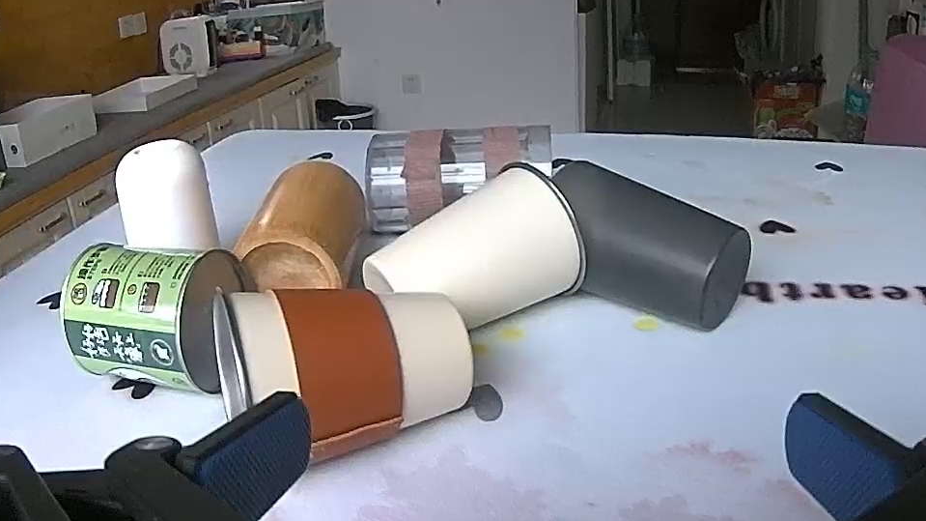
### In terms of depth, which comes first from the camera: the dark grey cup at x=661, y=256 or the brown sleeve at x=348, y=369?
brown sleeve

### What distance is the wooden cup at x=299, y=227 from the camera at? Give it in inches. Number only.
14.8

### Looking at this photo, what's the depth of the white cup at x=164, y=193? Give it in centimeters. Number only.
38.9

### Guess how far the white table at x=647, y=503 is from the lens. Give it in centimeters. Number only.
27.3

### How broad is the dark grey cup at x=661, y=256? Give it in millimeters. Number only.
68

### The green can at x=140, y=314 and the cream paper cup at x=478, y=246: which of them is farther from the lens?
cream paper cup

